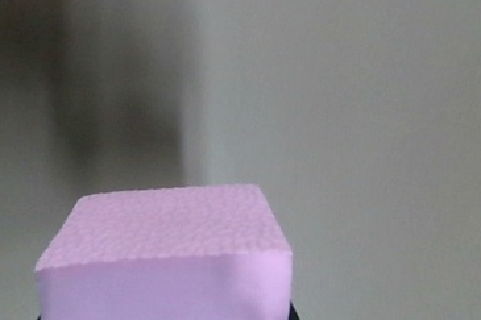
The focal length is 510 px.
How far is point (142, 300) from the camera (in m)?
0.115
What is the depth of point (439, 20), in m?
0.322
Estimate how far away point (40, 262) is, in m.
0.116
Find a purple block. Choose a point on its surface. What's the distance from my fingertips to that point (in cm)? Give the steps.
Where the fingertips would meet: at (173, 297), depth ~ 16.4 cm
Purple block: at (165, 283), depth ~ 11.5 cm
Ahead = object depth - fingertip depth = 11.5 - 16.4 = -4.9 cm
Right of the fingertips ~ 0.1 cm
Down from the fingertips ~ -2.1 cm
Distance = sqrt(ahead**2 + right**2 + down**2) = sqrt((-4.9)**2 + 0.1**2 + (-2.1)**2) = 5.3 cm
